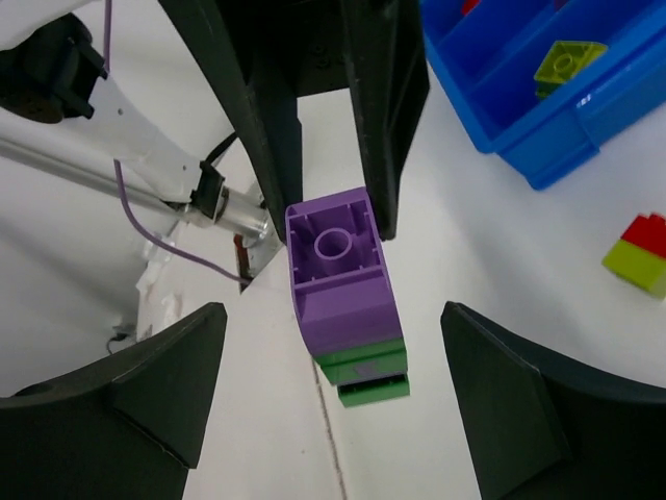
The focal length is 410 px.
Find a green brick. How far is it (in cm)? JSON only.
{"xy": [391, 388], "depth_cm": 15.9}
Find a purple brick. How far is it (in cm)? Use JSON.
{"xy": [340, 285], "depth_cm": 13.5}
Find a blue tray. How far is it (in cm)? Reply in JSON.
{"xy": [486, 54], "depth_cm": 41.5}
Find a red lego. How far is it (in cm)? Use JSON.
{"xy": [646, 233], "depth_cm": 25.0}
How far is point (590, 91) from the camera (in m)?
0.26
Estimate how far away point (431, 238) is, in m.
0.42
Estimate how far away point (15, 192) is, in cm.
96.2
